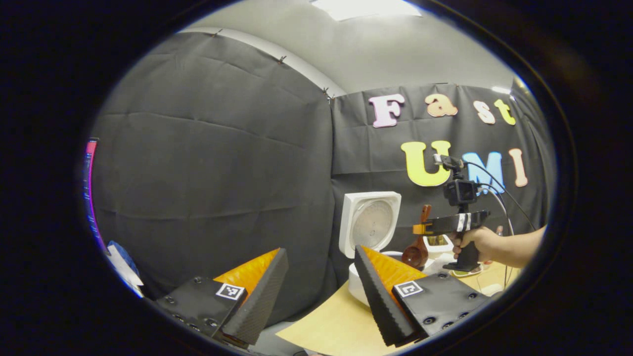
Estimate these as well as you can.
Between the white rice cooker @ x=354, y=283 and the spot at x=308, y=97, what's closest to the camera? Closer: the white rice cooker @ x=354, y=283
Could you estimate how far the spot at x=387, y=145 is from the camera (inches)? It's about 40.2 in away.
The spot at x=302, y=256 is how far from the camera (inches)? Roughly 35.9 in.
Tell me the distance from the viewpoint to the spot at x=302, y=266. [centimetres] About 89.4 cm.
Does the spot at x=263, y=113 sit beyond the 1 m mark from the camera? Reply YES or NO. NO
